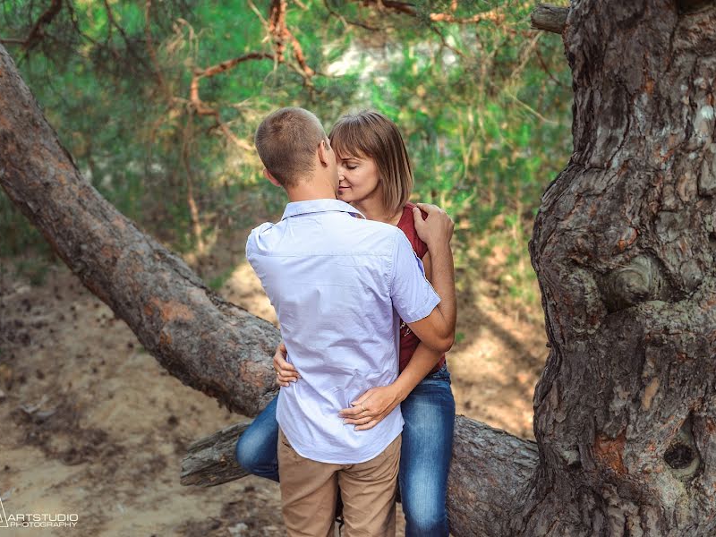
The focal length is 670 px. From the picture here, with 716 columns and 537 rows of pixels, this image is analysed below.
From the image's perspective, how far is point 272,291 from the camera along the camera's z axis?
171cm

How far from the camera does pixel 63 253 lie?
311cm

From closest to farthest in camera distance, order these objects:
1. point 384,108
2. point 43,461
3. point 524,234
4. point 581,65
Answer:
point 581,65 → point 43,461 → point 384,108 → point 524,234

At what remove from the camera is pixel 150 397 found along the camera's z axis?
15.0 ft

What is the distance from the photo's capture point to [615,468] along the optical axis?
60.6 inches

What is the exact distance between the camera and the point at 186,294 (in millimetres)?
2948

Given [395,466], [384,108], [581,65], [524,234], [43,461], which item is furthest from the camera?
[524,234]

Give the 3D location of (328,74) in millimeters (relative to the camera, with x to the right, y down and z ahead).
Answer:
(-197, -1275, 4430)

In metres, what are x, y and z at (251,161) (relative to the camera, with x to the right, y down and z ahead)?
(-0.69, -0.69, 4.37)

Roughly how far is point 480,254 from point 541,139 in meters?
1.06

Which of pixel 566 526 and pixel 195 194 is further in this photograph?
pixel 195 194

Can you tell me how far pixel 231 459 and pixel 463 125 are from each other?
123 inches

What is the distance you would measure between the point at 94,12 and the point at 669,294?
4.86 meters

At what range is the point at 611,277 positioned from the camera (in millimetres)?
1452

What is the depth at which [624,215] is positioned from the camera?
143 cm

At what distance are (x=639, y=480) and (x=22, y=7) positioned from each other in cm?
477

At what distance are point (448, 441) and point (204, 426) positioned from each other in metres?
2.81

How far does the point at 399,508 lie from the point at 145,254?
1965 millimetres

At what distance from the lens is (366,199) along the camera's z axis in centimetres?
204

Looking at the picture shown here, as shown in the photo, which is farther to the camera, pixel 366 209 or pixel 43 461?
pixel 43 461

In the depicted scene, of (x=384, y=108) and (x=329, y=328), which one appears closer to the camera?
(x=329, y=328)

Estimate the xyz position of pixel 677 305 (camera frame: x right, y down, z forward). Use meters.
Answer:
(0.68, 0.08, 1.43)

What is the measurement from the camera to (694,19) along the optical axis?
1.31 metres
